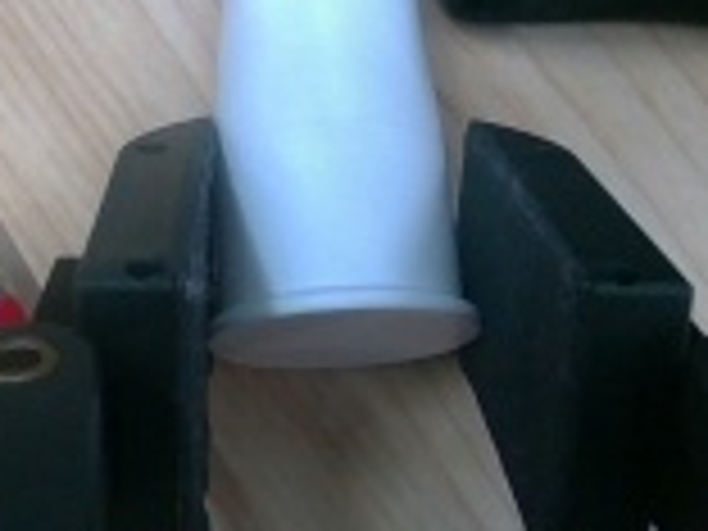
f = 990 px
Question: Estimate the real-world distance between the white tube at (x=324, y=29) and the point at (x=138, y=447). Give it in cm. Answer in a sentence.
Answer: A straight line from the white tube at (x=324, y=29) to the point at (x=138, y=447) would be 4.4 cm long.

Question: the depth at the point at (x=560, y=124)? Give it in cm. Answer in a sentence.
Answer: By my estimate, the point at (x=560, y=124) is 12.5 cm from the camera.

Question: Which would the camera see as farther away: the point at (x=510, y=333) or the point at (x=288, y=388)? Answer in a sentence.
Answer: Comparing how far the point at (x=510, y=333) and the point at (x=288, y=388) are from the camera, the farther is the point at (x=288, y=388).

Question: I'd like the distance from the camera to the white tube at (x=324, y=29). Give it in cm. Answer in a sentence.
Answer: Measured from the camera, the white tube at (x=324, y=29) is 9.4 cm away.

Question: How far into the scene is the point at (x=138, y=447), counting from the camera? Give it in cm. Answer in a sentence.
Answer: The point at (x=138, y=447) has a depth from the camera of 7.4 cm.

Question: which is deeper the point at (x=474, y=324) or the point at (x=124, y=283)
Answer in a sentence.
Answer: Checking the point at (x=474, y=324) against the point at (x=124, y=283), the farther from the camera turns out to be the point at (x=474, y=324).

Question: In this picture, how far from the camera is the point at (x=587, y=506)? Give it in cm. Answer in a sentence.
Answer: The point at (x=587, y=506) lies at roughly 8.1 cm from the camera.

